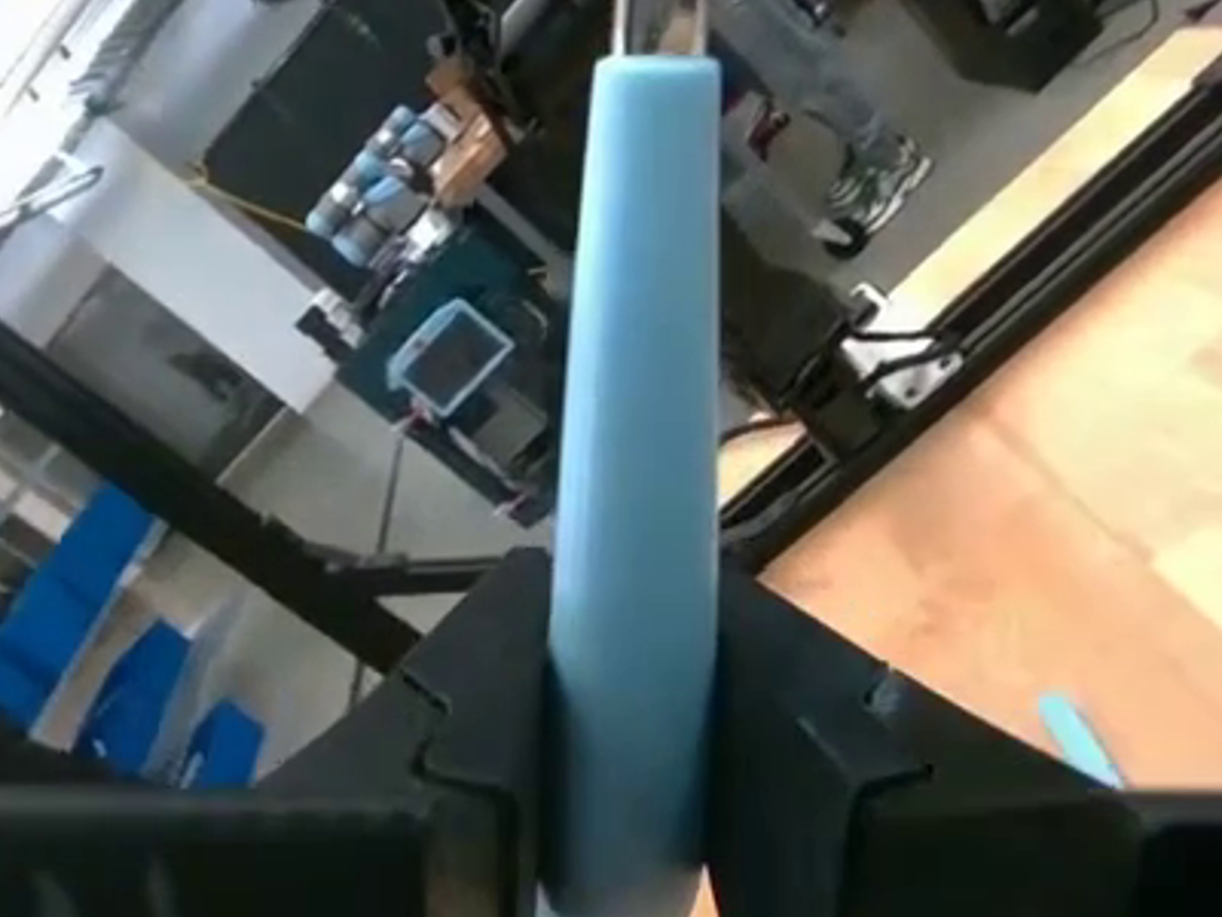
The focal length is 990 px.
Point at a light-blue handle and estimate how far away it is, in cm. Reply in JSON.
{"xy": [633, 622], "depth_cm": 7.8}
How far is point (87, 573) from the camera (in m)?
3.951
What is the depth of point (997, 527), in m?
0.582
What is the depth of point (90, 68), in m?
4.480
